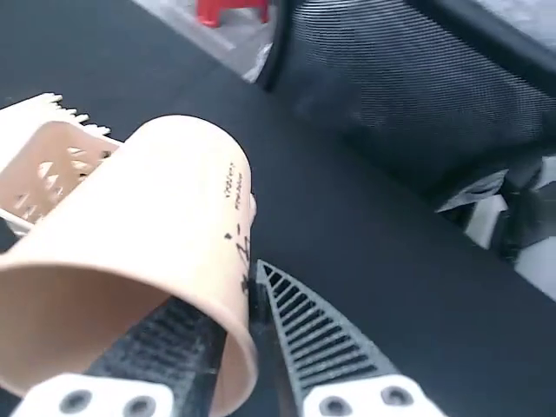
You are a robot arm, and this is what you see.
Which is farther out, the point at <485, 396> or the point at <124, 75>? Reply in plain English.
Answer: In this photo, of the point at <485, 396> and the point at <124, 75>, the more distant one is the point at <124, 75>.
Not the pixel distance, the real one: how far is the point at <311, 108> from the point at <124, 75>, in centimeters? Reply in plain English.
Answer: The distance of the point at <311, 108> from the point at <124, 75> is about 25.0 centimeters.
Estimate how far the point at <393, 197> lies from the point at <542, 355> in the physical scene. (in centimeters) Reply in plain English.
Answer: As the crow flies, the point at <542, 355> to the point at <393, 197> is 22.6 centimeters.
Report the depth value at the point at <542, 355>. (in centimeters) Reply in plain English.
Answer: From where the picture was taken, the point at <542, 355> is about 41.4 centimeters away.
